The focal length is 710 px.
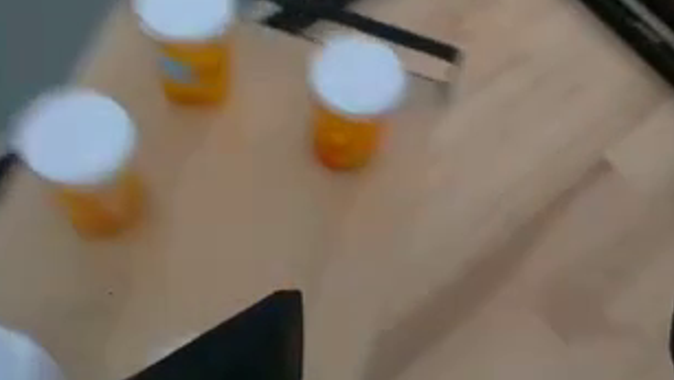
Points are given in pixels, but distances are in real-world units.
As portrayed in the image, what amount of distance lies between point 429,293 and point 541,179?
0.143 m

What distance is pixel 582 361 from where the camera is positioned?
50.8cm

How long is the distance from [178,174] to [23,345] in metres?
0.130

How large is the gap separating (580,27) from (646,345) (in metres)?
0.311

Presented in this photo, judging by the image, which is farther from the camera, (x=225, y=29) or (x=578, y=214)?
(x=578, y=214)

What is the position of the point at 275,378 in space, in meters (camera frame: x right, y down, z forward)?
(-0.008, 0.024, 0.093)

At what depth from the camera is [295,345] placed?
106mm

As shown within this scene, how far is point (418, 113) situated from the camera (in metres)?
0.418

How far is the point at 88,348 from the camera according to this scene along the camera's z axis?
0.342m

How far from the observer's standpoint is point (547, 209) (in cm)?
56.4

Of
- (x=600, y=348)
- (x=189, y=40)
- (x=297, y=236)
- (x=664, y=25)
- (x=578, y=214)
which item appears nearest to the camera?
(x=189, y=40)

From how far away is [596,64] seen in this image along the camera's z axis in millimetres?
640

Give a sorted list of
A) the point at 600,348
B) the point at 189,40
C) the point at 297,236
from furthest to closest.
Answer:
the point at 600,348
the point at 297,236
the point at 189,40

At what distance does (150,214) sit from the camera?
0.375 metres

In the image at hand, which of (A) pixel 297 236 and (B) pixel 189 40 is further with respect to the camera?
(A) pixel 297 236

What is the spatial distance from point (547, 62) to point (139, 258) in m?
0.425

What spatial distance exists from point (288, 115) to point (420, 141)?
7.6cm

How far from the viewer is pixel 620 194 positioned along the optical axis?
1.892 feet

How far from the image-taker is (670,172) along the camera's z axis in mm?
592

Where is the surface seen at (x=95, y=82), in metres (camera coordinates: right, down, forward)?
(-0.129, -0.058, 0.407)

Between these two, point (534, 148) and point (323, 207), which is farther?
point (534, 148)

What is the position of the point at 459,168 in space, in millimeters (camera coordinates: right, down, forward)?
(102, -18, 576)

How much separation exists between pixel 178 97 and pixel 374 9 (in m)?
0.295
